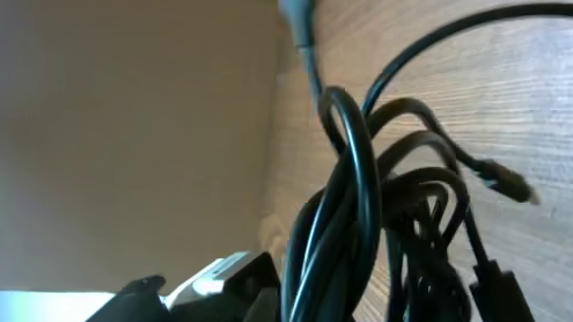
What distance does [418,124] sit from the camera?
0.30 m

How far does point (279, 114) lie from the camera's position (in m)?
0.77

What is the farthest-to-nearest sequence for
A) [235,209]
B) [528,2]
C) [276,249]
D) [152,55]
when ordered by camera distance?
1. [235,209]
2. [152,55]
3. [276,249]
4. [528,2]

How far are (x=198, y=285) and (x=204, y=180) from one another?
0.62m

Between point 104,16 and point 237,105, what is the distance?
0.30 m

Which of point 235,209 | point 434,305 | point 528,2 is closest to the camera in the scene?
point 434,305

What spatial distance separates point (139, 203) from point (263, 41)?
0.43 metres

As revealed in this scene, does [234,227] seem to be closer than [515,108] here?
No

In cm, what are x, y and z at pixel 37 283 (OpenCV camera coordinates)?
(-51.8, 25.5, 79.6)

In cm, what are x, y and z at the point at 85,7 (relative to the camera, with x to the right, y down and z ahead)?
(-37.7, -28.7, 72.3)

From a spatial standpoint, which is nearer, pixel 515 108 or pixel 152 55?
pixel 515 108

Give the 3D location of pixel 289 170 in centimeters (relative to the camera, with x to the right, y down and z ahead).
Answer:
(0.7, 1.8, 65.8)

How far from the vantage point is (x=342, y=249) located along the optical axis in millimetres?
73

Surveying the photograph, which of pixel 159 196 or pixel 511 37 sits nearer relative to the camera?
pixel 511 37

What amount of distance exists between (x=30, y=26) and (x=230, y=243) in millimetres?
570

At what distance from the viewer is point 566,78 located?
0.18 m

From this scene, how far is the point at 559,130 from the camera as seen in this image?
18.4cm

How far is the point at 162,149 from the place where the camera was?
78.7cm

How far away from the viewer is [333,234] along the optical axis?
0.07 metres

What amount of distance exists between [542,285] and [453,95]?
0.450 feet

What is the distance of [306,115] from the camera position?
596 mm

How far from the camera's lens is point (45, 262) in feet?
2.59

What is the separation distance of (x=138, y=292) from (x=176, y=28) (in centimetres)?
70.7
